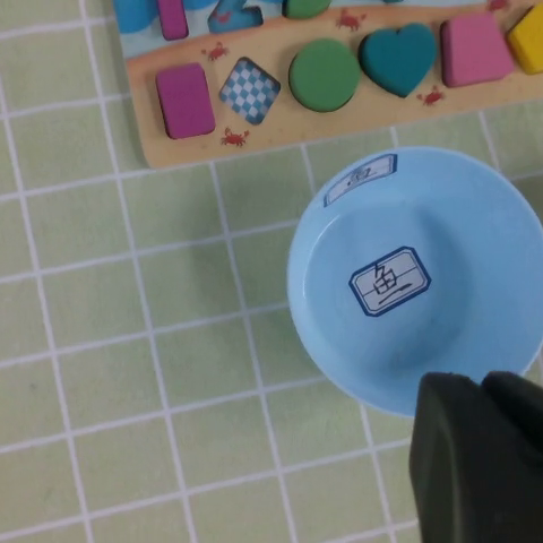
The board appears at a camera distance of 14.3 inches.
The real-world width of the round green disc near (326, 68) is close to 1.4 inches.
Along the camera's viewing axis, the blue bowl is 14.0 inches out.
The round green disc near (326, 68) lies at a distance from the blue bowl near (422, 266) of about 4.5 inches.
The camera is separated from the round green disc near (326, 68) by 14.1 inches.
